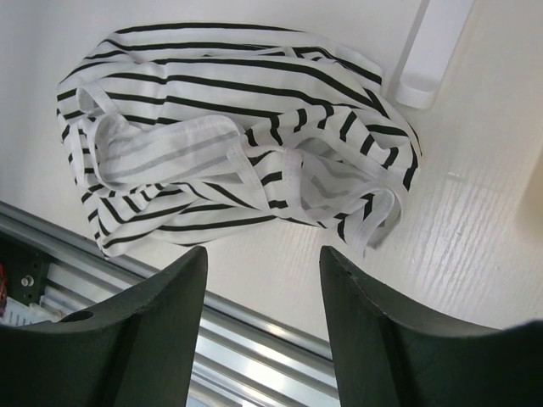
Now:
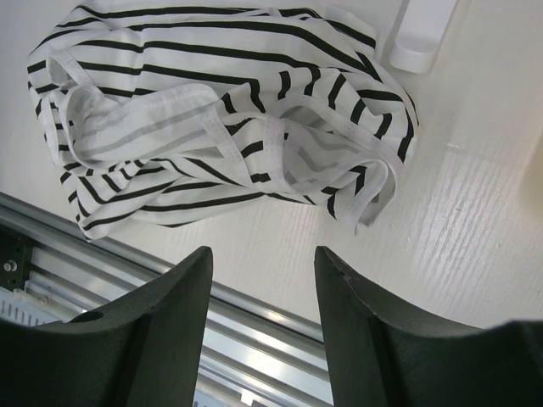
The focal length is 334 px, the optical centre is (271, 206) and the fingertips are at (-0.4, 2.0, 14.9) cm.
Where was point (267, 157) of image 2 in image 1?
[285, 186]
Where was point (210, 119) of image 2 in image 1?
[235, 151]
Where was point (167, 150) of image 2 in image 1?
[188, 175]
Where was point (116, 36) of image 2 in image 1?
[142, 69]
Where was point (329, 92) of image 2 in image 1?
[341, 127]
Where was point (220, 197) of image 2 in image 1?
[234, 218]
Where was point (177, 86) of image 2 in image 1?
[199, 116]
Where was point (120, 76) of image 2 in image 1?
[143, 105]
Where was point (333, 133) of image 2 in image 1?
[342, 162]
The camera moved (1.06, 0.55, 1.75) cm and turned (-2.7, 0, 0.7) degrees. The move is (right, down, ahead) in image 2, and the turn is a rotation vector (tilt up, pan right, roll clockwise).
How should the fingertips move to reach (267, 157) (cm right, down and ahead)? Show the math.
In image 1: (285, 186)
Lens distortion: small
Without the rotation = (285, 186) rotated by (2.7, 0, -0.7) degrees = (285, 170)
Disparity in x = 285 - 267 = 18 px
Pixels from centre = 285 - 271 = 14 px
Depth = (focal length * move right - pixels from centre * move ahead) / disparity = (334 * 1.06 - 14 * 1.75) / 18 = (354.04 - 24.5) / 18 = 329.54 / 18 = 18.3 cm
Right of the camera = (x - centre x) * depth / focal length = (267 - 271) * 18.3 / 334 = -0.2 cm
Down from the camera = (y - centre y) * depth / focal length = (157 - 206) * 18.3 / 334 = -2.7 cm
From the fingertips = (right, down, depth) - fingertips = (-0.2, -2.7, 18.3) - (-0.4, 2.0, 14.9) = (0.2, -4.7, 3.4) cm
Is that point where the fingertips would close? no
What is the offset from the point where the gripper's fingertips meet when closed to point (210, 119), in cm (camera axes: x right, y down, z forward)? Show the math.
In image 1: (235, 151)
Lens distortion: small
Without the rotation = (235, 151) rotated by (2.7, 0, -0.7) degrees = (234, 135)
Disparity in x = 234 - 210 = 24 px
Pixels from centre = 234 - 271 = -37 px
Depth = (focal length * move right - pixels from centre * move ahead) / disparity = (334 * 1.06 - (-37) * 1.75) / 24 = (354.04 - (-64.75)) / 24 = 418.79 / 24 = 17.4 cm
Right of the camera = (x - centre x) * depth / focal length = (210 - 271) * 17.4 / 334 = -3.2 cm
Down from the camera = (y - centre y) * depth / focal length = (119 - 206) * 17.4 / 334 = -4.5 cm
From the fingertips = (right, down, depth) - fingertips = (-3.2, -4.5, 17.4) - (-0.4, 2.0, 14.9) = (-2.8, -6.5, 2.5) cm
Is that point where the fingertips would close? no
